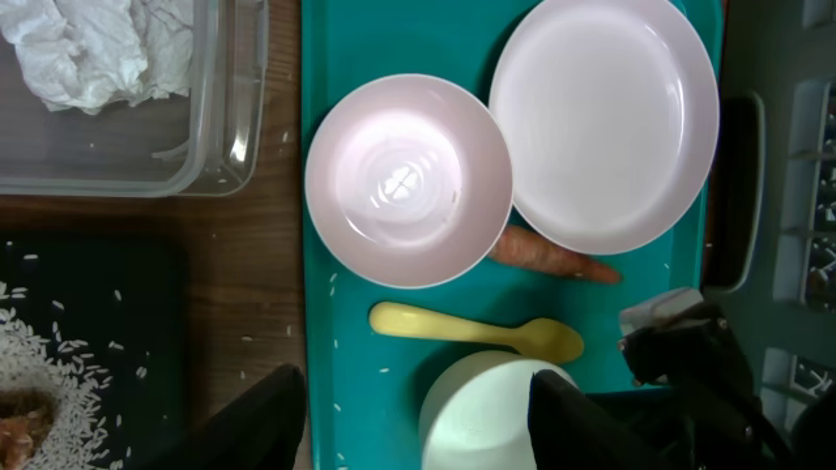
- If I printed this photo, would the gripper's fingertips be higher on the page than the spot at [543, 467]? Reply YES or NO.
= YES
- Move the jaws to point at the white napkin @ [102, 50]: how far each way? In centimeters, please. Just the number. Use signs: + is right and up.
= [-15.1, +6.4]
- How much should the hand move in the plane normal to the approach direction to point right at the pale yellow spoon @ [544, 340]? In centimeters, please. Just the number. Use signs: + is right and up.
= [+9.4, -13.7]
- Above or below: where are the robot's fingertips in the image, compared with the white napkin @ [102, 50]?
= below
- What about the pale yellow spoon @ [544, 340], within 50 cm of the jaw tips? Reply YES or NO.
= YES
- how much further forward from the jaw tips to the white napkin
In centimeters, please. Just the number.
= 14.8
